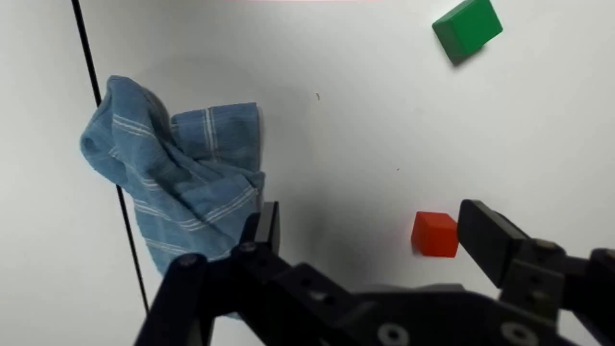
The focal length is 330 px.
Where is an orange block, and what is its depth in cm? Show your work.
Position in the image: (434, 240)
Endpoints: (433, 255), (436, 213)
Size in pixels = √((436 - 433)² + (255 - 213)²) = 42 px
Real size ≈ 6.3 cm
Depth = focal length × real size / size in pixels = 330 × 6.3 / 42 = 49.5 cm
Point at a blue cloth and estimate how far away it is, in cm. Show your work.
Position in the image: (182, 162)
Endpoints: (89, 164), (257, 198)
Size in pixels = √((257 - 89)² + (198 - 164)²) = 171 px
Real size ≈ 22.4 cm
Depth = focal length × real size / size in pixels = 330 × 22.4 / 171 = 43.2 cm
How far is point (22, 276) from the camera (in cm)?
51.0
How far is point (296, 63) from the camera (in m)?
0.439
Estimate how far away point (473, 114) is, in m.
0.468
